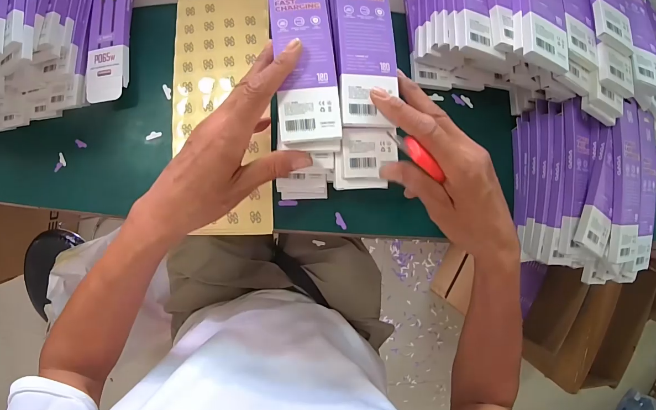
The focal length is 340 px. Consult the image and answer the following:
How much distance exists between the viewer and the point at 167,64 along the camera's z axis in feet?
1.208

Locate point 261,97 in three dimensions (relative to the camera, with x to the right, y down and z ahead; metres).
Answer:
(-0.050, -0.085, 0.254)

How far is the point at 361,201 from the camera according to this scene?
1.358 ft

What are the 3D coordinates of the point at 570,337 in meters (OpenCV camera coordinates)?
(0.890, 0.463, 0.912)

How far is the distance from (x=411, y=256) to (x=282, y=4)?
1.072 meters

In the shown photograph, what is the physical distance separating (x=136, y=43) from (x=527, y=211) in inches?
22.29

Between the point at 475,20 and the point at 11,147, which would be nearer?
the point at 475,20

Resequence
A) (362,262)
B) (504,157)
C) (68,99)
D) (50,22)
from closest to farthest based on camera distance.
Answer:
(50,22) → (68,99) → (504,157) → (362,262)

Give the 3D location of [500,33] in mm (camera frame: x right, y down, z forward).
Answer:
(178, -165, 273)

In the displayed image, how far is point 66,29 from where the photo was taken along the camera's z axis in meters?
0.284

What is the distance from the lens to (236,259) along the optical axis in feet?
1.731

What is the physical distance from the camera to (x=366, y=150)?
11.79 inches

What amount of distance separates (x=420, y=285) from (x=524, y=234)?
859 mm

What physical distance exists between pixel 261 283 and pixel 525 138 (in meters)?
0.453

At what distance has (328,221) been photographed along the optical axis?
0.403 meters

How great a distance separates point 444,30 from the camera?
323 millimetres

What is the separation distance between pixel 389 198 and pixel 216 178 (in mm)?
236

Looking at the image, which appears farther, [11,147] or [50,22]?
[11,147]

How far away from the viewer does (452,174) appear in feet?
0.878

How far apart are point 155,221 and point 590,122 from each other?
506mm

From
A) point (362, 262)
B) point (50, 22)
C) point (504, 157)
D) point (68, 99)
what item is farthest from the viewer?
point (362, 262)

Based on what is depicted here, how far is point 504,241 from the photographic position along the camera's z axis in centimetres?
28.0

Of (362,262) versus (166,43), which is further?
(362,262)
